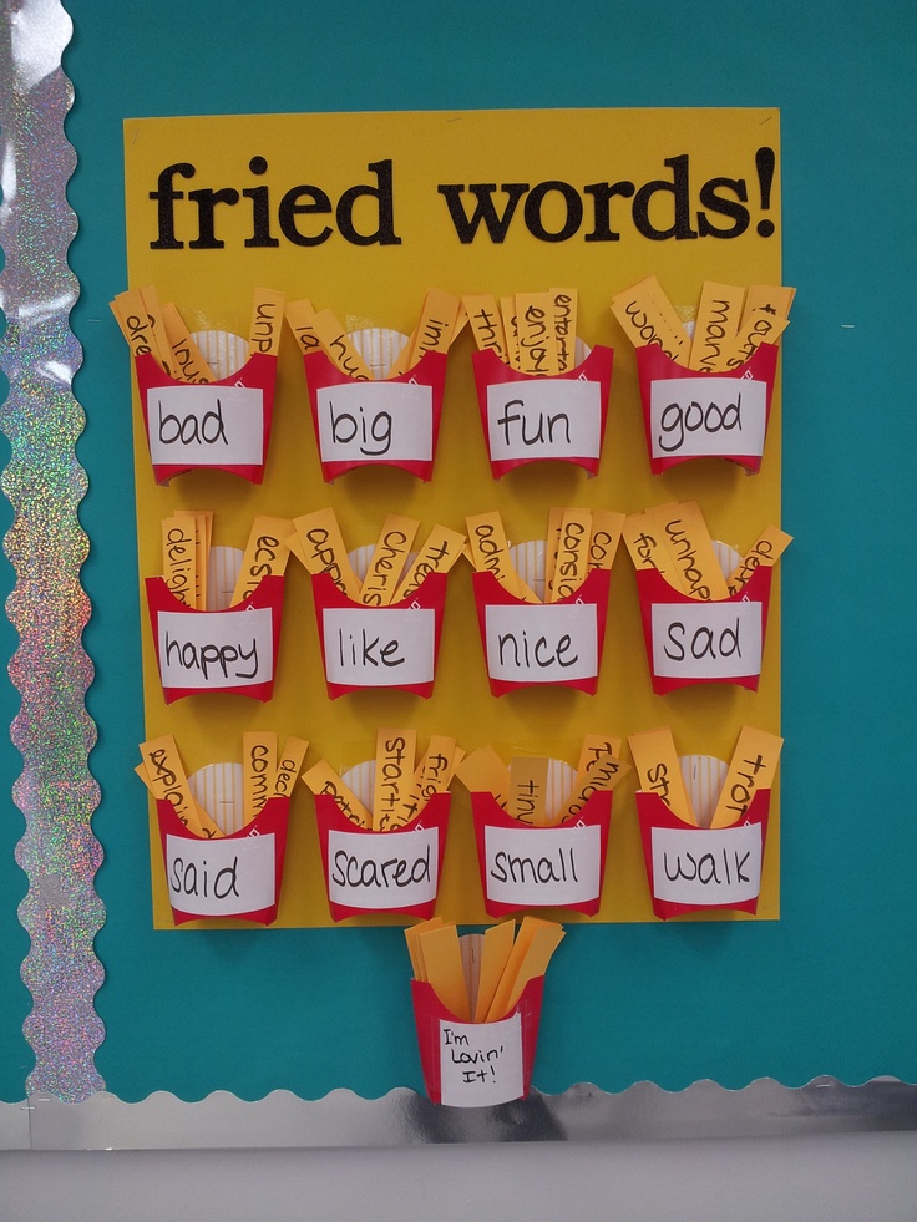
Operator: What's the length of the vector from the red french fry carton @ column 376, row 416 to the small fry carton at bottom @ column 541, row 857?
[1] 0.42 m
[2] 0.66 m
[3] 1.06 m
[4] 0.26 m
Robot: 1
